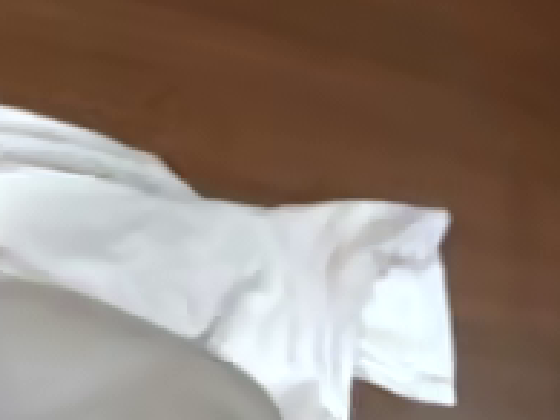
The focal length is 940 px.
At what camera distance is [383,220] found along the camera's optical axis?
522 millimetres

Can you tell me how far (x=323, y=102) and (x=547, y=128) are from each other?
172 mm

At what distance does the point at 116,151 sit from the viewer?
0.466 m

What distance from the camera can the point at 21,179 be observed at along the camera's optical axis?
1.444 ft

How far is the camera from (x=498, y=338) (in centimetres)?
54.0

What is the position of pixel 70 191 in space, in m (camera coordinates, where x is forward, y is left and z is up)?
(0.448, 0.101, 0.009)

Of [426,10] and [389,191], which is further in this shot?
[426,10]

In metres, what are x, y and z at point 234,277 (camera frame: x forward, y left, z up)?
(0.473, 0.023, -0.033)

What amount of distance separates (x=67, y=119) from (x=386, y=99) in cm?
19.7

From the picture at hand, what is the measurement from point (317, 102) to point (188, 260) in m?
0.131

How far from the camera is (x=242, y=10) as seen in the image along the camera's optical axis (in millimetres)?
532

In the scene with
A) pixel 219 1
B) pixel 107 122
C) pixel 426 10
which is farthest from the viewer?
pixel 426 10

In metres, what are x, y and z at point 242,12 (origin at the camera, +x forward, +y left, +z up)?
(0.533, 0.022, 0.114)

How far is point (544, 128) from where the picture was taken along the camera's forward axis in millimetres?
615

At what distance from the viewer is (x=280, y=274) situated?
1.585ft

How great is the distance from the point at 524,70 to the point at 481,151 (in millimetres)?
81

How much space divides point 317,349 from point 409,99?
175 mm

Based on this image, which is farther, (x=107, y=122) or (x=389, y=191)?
(x=389, y=191)

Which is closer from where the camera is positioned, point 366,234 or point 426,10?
point 366,234

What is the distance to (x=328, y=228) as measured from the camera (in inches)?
19.88

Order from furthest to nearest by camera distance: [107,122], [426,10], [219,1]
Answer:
[426,10]
[219,1]
[107,122]

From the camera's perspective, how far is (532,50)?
63.4 cm

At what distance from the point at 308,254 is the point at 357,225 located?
0.124 ft
